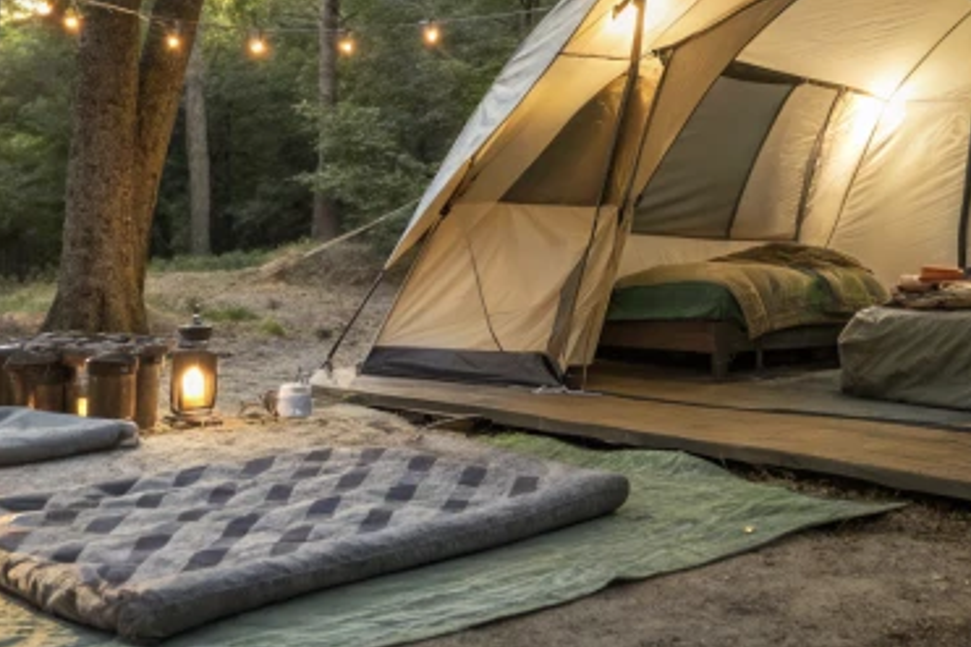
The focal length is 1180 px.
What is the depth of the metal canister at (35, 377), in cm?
466.0
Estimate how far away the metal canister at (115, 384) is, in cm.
466.4
